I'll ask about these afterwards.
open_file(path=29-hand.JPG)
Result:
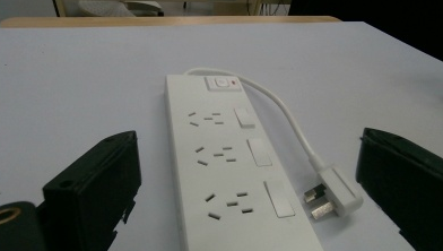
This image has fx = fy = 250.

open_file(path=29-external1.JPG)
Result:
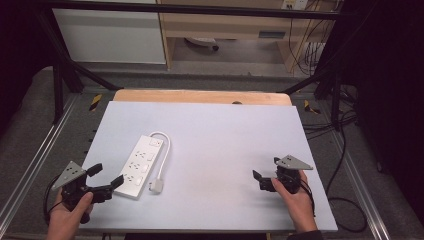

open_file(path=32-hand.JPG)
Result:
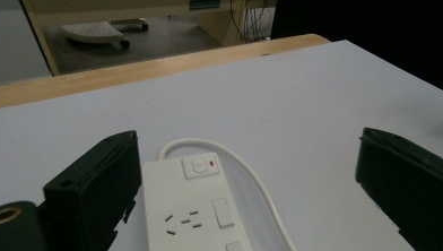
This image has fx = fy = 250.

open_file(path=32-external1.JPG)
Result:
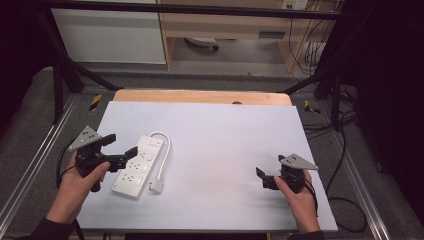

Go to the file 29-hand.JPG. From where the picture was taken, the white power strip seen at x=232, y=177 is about 18.4 centimeters away.
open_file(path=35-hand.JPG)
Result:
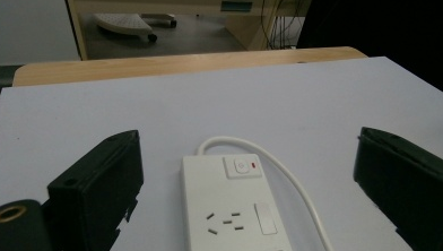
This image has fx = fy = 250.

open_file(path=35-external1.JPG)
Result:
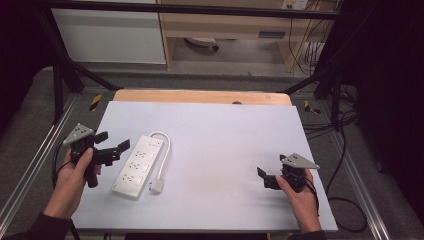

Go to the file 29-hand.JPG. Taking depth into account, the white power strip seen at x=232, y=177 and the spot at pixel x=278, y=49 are 31.4 centimeters apart.
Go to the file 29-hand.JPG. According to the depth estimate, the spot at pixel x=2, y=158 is 18.9 centimeters from the camera.
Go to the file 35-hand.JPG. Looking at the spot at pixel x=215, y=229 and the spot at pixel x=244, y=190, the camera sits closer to the spot at pixel x=215, y=229.
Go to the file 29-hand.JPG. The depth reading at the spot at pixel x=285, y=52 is 43.0 centimeters.
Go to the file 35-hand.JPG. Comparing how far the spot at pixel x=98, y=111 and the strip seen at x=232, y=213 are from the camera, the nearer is the strip seen at x=232, y=213.
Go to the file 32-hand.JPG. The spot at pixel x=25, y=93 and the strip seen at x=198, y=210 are 35.4 centimeters apart.
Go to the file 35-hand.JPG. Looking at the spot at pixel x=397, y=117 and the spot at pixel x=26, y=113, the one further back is the spot at pixel x=397, y=117.
